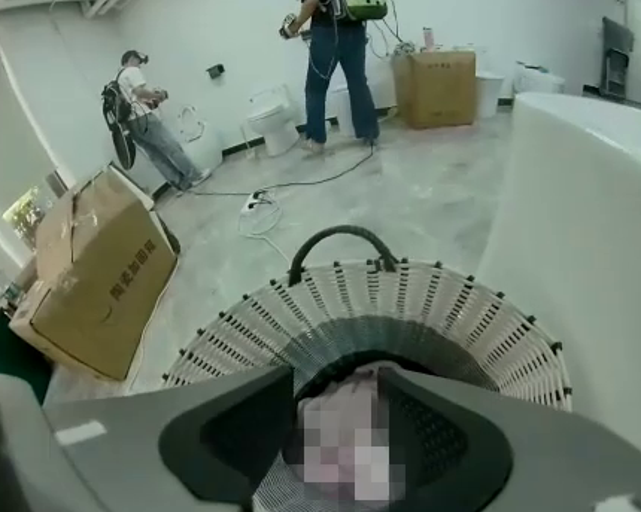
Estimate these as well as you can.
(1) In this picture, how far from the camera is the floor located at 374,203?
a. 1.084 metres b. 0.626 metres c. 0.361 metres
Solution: a
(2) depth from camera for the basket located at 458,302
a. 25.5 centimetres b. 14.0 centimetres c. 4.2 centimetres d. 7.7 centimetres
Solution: a
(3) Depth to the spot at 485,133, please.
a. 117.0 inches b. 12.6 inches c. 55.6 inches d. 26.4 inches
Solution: c
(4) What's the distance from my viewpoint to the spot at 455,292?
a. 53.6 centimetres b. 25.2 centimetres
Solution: b
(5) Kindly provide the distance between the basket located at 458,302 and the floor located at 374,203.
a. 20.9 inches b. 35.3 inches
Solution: b
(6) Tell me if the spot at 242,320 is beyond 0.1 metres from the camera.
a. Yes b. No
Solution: a
